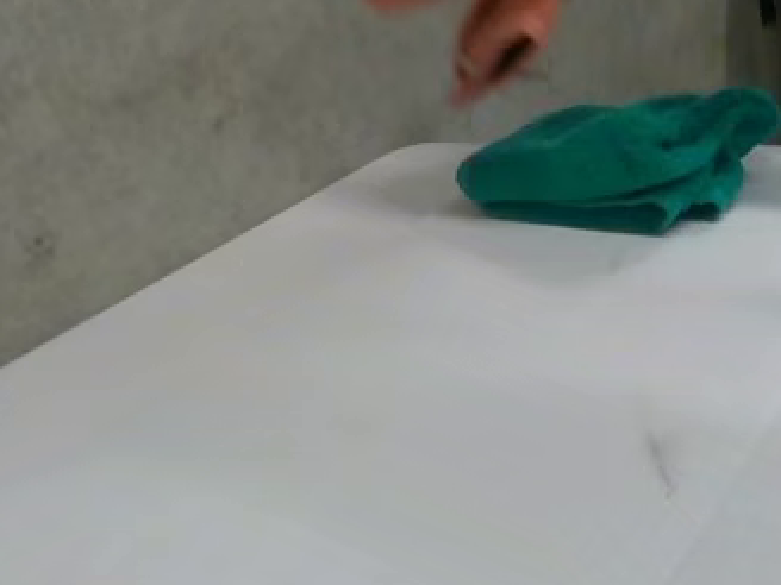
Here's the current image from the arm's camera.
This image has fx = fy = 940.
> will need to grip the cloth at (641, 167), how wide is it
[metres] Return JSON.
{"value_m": 0.090}
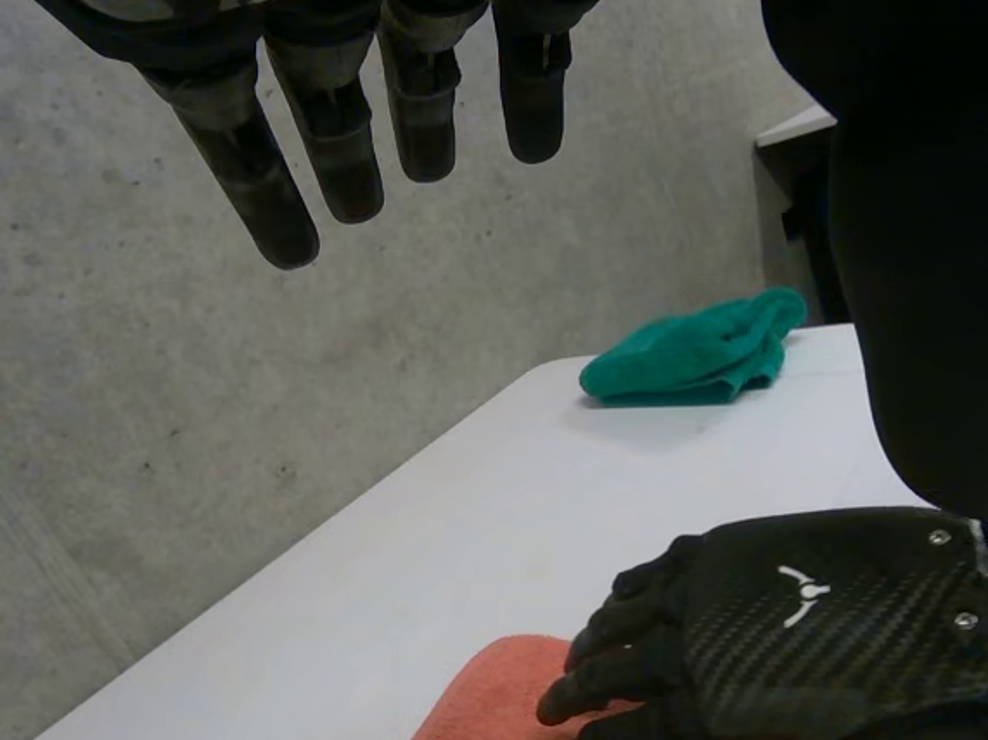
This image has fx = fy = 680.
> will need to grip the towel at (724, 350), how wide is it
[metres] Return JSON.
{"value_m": 0.092}
